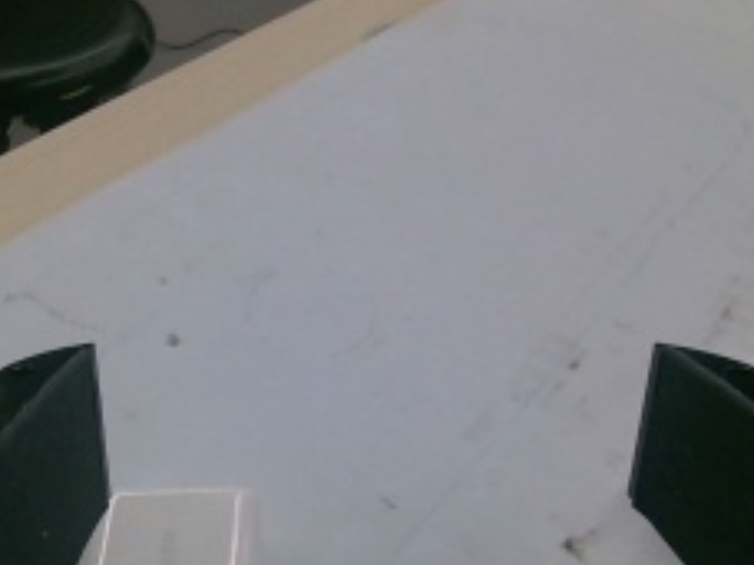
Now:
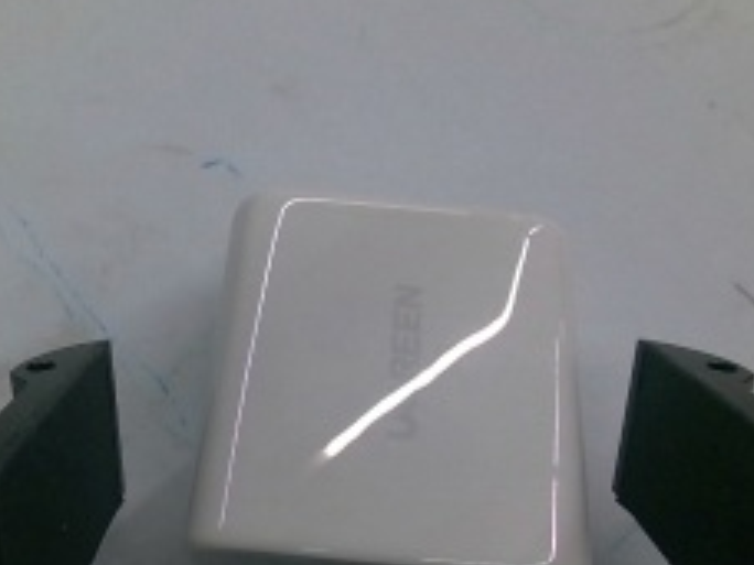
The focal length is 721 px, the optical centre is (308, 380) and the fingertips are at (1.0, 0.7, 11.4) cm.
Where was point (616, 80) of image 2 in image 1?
[322, 387]
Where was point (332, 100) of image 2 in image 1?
[159, 420]
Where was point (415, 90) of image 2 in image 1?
[207, 407]
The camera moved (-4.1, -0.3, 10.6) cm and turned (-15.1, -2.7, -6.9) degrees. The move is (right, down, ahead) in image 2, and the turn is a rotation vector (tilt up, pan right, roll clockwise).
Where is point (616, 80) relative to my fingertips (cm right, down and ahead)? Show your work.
Match in image 1: (322, 387)
Lens distortion: small
Without the rotation = (322, 387) rotated by (15.1, 2.7, 6.9) degrees = (368, 197)
Parallax in x = 368 - 616 = -248 px
Pixels from centre = 368 - 308 = 60 px
Depth = (focal length · move right - pixels from centre · move ahead) / parallax = (721 · (-4.1) - 60 · 10.6) / (-248) = (-2956.1 - 636) / (-248) = -3592.1 / (-248) = 14.5 cm
Right of the camera = (x - centre x) · depth / focal length = (616 - 308) · 14.5 / 721 = 6.2 cm
Down from the camera = (y - centre y) · depth / focal length = (80 - 380) · 14.5 / 721 = -6.0 cm
Offset = (right, down, depth) - fingertips = (6.2, -6.0, 14.5) - (1.0, 0.7, 11.4) = (5.2, -6.7, 3.1) cm
Between the fingers? no
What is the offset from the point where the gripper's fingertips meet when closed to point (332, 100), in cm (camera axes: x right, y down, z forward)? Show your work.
Match in image 1: (159, 420)
Lens distortion: small
Without the rotation = (159, 420) rotated by (15.1, 2.7, 6.9) degrees = (199, 212)
Parallax in x = 199 - 332 = -133 px
Pixels from centre = 199 - 308 = -109 px
Depth = (focal length · move right - pixels from centre · move ahead) / parallax = (721 · (-4.1) - (-109) · 10.6) / (-133) = (-2956.1 - (-1155.4)) / (-133) = -1800.7 / (-133) = 13.5 cm
Right of the camera = (x - centre x) · depth / focal length = (332 - 308) · 13.5 / 721 = 0.4 cm
Down from the camera = (y - centre y) · depth / focal length = (100 - 380) · 13.5 / 721 = -5.2 cm
Offset = (right, down, depth) - fingertips = (0.4, -5.2, 13.5) - (1.0, 0.7, 11.4) = (-0.6, -5.9, 2.1) cm
Between the fingers? no
